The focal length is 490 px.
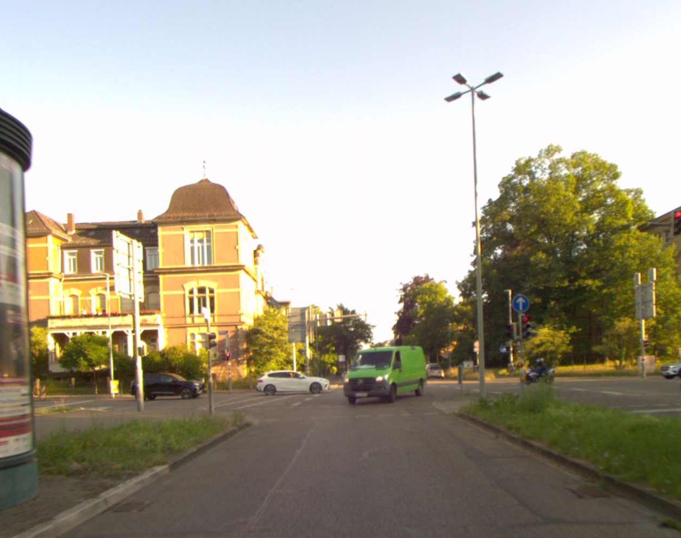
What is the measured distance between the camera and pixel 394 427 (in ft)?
40.9

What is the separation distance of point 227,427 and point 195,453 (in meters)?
3.52

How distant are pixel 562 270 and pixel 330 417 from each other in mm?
44840

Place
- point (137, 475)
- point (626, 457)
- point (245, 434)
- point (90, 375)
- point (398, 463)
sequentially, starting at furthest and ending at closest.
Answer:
point (90, 375)
point (245, 434)
point (398, 463)
point (137, 475)
point (626, 457)

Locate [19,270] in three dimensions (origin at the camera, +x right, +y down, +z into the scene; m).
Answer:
(-3.92, 0.05, 6.10)

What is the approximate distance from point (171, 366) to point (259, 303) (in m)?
18.0

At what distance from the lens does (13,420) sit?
529 centimetres

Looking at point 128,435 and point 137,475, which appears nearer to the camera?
point 137,475

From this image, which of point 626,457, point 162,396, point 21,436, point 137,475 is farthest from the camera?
point 162,396

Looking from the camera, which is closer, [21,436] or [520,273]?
[21,436]

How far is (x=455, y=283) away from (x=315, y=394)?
33.2 metres

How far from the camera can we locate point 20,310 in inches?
237

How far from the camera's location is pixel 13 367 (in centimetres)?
551

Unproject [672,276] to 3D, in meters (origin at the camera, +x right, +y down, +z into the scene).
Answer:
(29.96, 0.90, 45.27)

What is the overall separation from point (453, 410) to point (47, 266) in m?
43.0

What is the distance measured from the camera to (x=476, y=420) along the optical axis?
483 inches

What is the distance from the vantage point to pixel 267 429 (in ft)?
43.3

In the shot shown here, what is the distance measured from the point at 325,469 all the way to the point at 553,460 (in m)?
3.63

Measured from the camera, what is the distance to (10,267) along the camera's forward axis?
5793mm

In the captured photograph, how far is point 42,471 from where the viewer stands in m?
6.83

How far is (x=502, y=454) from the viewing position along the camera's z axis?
27.7 ft

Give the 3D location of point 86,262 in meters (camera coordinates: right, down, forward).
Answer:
(-23.40, -0.32, 46.24)
